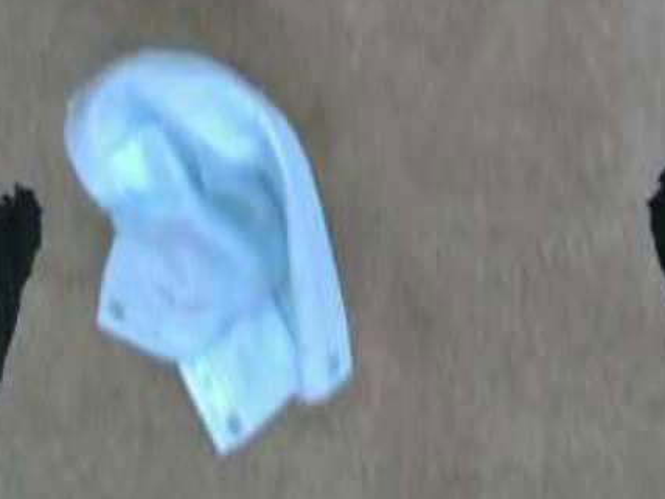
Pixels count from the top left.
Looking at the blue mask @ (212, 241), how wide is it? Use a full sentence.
To fit around the blue mask @ (212, 241), the fingers should spread 3.4 inches.
